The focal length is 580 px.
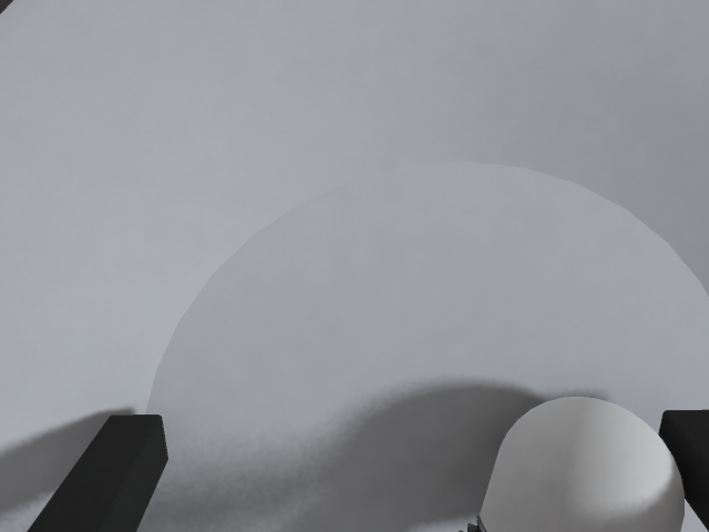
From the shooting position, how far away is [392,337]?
0.114 metres

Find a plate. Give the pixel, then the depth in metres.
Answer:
(348,248), 0.111 metres

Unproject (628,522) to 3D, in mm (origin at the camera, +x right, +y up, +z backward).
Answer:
(42, -39, -89)

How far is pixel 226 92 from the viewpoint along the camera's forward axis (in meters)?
0.096

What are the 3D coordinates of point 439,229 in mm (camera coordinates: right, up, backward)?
(16, 7, -111)

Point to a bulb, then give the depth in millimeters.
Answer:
[582, 473], 92 millimeters

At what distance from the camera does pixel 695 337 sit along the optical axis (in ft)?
0.388

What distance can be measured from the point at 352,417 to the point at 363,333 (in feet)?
0.058

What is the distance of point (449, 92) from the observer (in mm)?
102

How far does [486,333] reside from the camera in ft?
0.379

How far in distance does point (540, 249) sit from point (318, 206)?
44 millimetres

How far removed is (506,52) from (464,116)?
0.013 m

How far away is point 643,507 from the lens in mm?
90

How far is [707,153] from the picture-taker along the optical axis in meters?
0.106

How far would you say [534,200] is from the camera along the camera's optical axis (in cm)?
11.1

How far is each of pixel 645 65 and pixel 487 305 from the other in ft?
0.165
